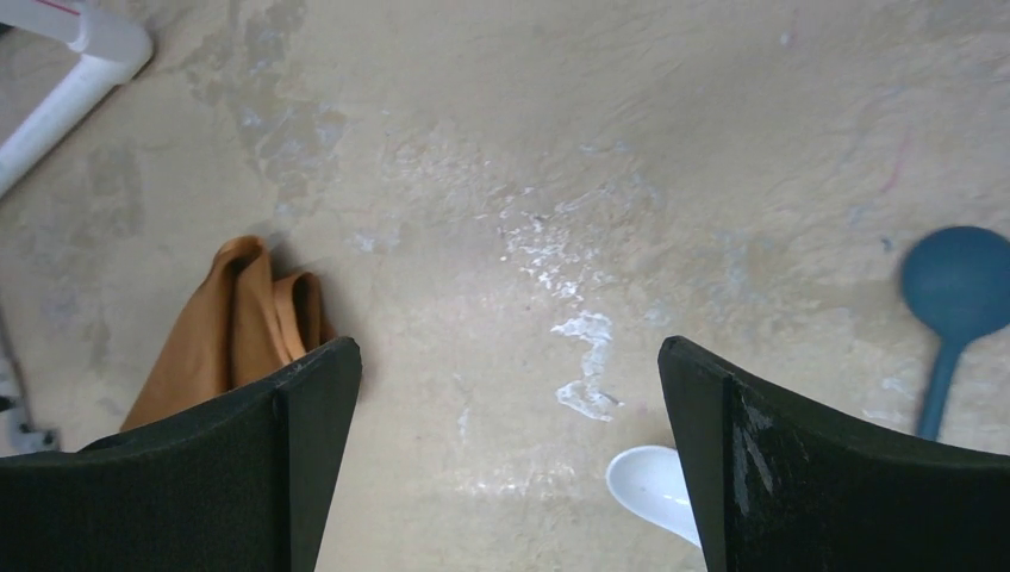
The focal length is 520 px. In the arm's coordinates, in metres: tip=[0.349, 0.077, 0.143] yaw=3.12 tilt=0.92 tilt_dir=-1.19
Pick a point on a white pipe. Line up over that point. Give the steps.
White pipe: at (113, 47)
Where the gripper would land: (630, 307)
Gap right in the picture ≈ -0.374 m
Gap up in the picture ≈ 0.183 m
Picture right, in the arm's axes = (cos(yaw), sin(yaw)) = (cos(3.12), sin(3.12)) = (-1.000, 0.022)
Picture up, in the arm's axes = (-sin(yaw), cos(yaw)) = (-0.022, -1.000)
Move = gap right × picture right + gap up × picture up = -0.374 × (-1.000, 0.022) + 0.183 × (-0.022, -1.000) = (0.370, -0.191) m
Goal = tip + move = (0.349, 0.077) + (0.370, -0.191) = (0.719, -0.114) m
Distance to move = √(0.370² + (-0.191)²) = 0.416 m
Lined up before moving (within 0.02 m)? 0.416 ≥ 0.02, so no
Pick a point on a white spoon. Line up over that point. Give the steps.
White spoon: at (647, 485)
Where the gripper would land: (630, 307)
Gap right in the picture ≈ 0.012 m
Gap up in the picture ≈ -0.090 m
Picture right, in the arm's axes = (cos(yaw), sin(yaw)) = (cos(3.12), sin(3.12)) = (-1.000, 0.022)
Picture up, in the arm's axes = (-sin(yaw), cos(yaw)) = (-0.022, -1.000)
Move = gap right × picture right + gap up × picture up = 0.012 × (-1.000, 0.022) + (-0.090) × (-0.022, -1.000) = (-0.010, 0.090) m
Goal = tip + move = (0.349, 0.077) + (-0.010, 0.090) = (0.339, 0.167) m
Distance to move = √((-0.010)² + 0.090²) = 0.091 m
Lined up before moving (within 0.02 m)? 0.091 ≥ 0.02, so no
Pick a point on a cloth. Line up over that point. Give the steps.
Cloth: at (250, 324)
Where the gripper would land: (630, 307)
Gap right in the picture ≈ -0.252 m
Gap up in the picture ≈ -0.019 m
Picture right, in the arm's axes = (cos(yaw), sin(yaw)) = (cos(3.12), sin(3.12)) = (-1.000, 0.022)
Picture up, in the arm's axes = (-sin(yaw), cos(yaw)) = (-0.022, -1.000)
Move = gap right × picture right + gap up × picture up = -0.252 × (-1.000, 0.022) + (-0.019) × (-0.022, -1.000) = (0.252, 0.013) m
Goal = tip + move = (0.349, 0.077) + (0.252, 0.013) = (0.601, 0.090) m
Distance to move = √(0.252² + 0.013²) = 0.252 m
Lined up before moving (within 0.02 m)? 0.252 ≥ 0.02, so no
